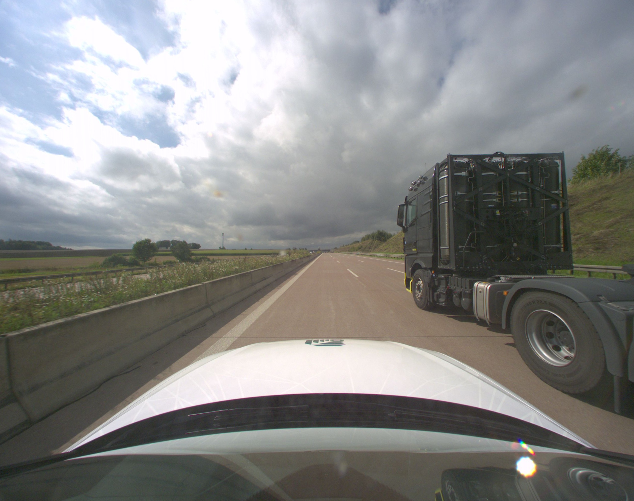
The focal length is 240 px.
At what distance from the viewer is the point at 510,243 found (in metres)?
3.88

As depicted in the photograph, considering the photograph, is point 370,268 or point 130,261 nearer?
point 370,268

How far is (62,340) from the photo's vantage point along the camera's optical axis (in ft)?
8.43

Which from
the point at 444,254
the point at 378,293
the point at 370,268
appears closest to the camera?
the point at 444,254

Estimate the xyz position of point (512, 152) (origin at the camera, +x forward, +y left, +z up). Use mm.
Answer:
(3779, -3049, 1524)

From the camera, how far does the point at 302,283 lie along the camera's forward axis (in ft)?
37.1

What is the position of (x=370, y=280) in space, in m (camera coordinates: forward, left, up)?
(12.08, -2.49, -1.59)

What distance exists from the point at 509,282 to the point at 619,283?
1.16 meters

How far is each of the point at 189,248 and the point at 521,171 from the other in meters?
80.1

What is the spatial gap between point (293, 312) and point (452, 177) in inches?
180

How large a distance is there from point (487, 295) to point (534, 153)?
238 cm

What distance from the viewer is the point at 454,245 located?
4.59 meters

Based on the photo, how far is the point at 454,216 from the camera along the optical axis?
4.50 meters

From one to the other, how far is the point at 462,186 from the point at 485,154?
0.72 metres

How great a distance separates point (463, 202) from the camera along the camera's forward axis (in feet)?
14.4

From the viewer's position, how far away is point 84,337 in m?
2.83

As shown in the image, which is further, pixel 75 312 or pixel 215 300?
pixel 215 300

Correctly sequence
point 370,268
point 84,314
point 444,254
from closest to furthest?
point 84,314
point 444,254
point 370,268

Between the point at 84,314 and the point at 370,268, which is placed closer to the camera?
the point at 84,314

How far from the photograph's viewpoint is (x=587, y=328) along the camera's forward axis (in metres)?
2.22

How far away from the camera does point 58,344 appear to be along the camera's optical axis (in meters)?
2.55

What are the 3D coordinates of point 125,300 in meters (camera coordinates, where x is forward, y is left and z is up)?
(3.67, 3.03, -0.78)

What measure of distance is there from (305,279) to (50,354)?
10.6 m
